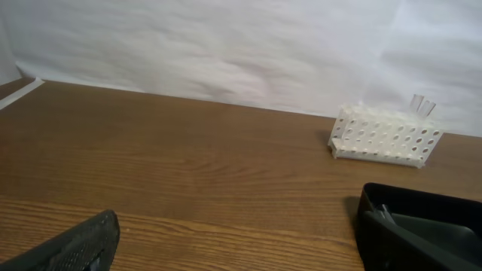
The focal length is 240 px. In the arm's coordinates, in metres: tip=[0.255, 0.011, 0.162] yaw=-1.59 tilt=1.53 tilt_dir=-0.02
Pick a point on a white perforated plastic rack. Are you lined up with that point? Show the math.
White perforated plastic rack: pixel (379, 135)
Going straight down, the gripper lands: below the picture
Gap right in the picture ≈ 0.259 m
Gap up in the picture ≈ 0.345 m
Picture right, in the arm's axes = (cos(yaw), sin(yaw)) = (cos(-1.59), sin(-1.59)) = (-0.019, -1.000)
Picture up, in the arm's axes = (-sin(yaw), cos(yaw)) = (1.000, -0.019)
Move = gap right × picture right + gap up × picture up = 0.259 × (-0.019, -1.000) + 0.345 × (1.000, -0.019) = (0.340, -0.266) m
Target = tip + move = (0.255, 0.011) + (0.340, -0.266) = (0.595, -0.255) m
Distance to move = √(0.340² + (-0.266)²) = 0.432 m
Lined up (within 0.02 m)? 0.432 ≥ 0.02, so no
